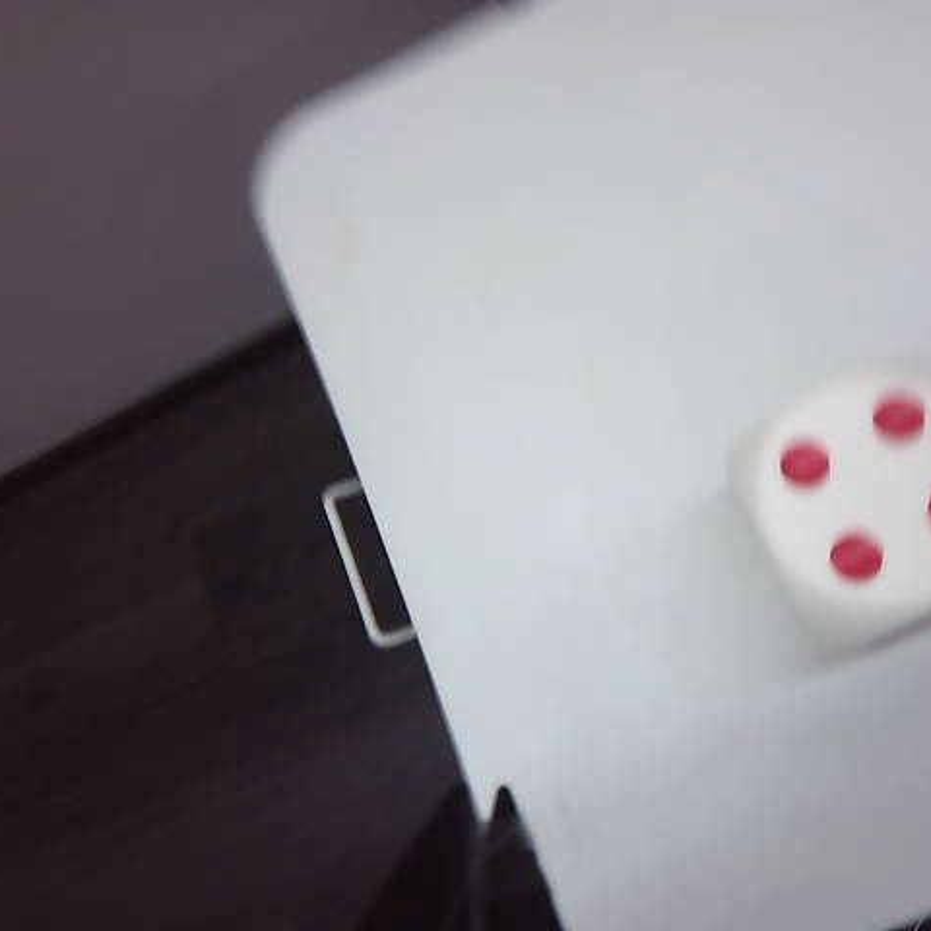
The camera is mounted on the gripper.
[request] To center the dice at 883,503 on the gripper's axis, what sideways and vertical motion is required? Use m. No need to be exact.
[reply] Right 0.11 metres and down 0.06 metres
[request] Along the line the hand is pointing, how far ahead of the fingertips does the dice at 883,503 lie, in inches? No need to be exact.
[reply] 7 inches
